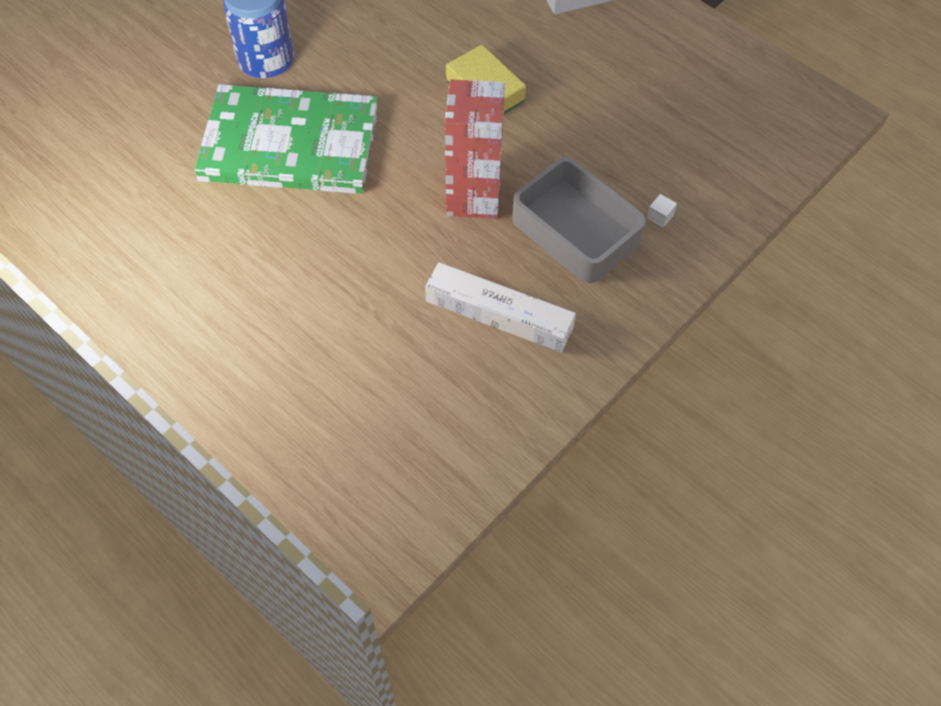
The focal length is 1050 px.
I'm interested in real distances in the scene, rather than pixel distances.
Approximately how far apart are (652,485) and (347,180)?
33.42 inches

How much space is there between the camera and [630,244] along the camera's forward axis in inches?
57.14

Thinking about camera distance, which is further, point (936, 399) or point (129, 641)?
point (936, 399)

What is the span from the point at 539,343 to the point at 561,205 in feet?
0.766

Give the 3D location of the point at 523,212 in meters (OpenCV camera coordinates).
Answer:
(0.073, -0.194, 1.458)

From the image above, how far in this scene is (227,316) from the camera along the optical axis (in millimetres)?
1420

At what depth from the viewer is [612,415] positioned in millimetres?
2036

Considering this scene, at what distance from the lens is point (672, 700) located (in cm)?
177.2

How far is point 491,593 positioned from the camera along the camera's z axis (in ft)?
6.101

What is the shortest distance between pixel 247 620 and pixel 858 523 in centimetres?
111.6

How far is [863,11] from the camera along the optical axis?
2589mm

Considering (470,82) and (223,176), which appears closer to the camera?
(470,82)

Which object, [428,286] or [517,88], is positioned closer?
[428,286]

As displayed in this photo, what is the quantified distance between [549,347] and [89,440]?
1.039 metres

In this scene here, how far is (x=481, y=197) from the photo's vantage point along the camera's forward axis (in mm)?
1463

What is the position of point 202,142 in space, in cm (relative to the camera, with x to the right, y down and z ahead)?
(-39.2, -30.9, 153.9)

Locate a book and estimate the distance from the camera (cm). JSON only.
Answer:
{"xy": [288, 139], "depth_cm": 154.3}

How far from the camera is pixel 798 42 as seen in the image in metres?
2.535
